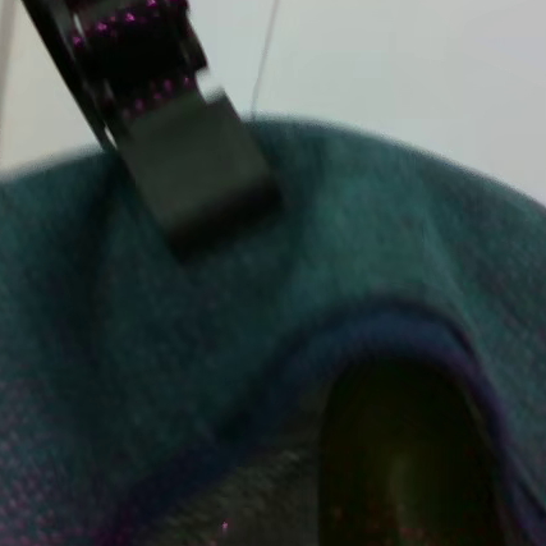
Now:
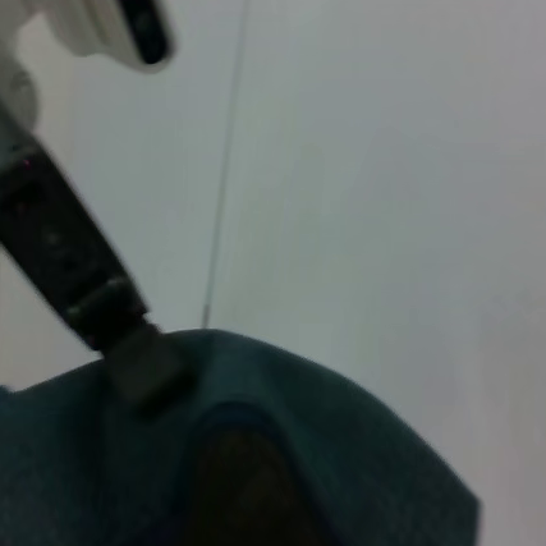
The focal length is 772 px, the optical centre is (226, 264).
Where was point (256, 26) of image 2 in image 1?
out of view
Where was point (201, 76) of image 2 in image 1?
out of view
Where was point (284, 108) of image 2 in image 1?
out of view
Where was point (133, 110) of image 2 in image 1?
out of view
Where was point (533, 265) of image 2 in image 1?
out of view
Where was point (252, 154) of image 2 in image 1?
out of view
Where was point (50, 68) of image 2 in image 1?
out of view
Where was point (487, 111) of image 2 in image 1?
out of view
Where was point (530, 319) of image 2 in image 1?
out of view
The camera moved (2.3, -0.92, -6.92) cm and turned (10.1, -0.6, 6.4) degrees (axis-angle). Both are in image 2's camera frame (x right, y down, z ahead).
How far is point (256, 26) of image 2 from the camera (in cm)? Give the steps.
Same point in image 1: out of view, so can't triangulate
Depth ≈ 60.9 cm
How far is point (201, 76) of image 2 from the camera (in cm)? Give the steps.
Same point in image 1: out of view, so can't triangulate
Depth ≈ 68.6 cm
